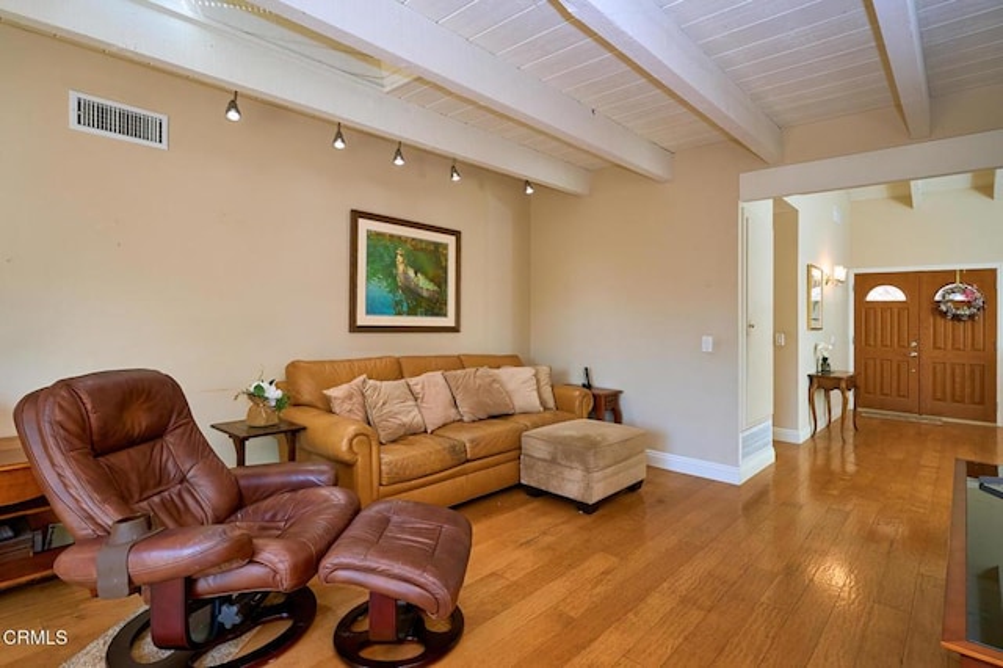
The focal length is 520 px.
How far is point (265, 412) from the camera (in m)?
3.041
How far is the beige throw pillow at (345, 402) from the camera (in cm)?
330.5
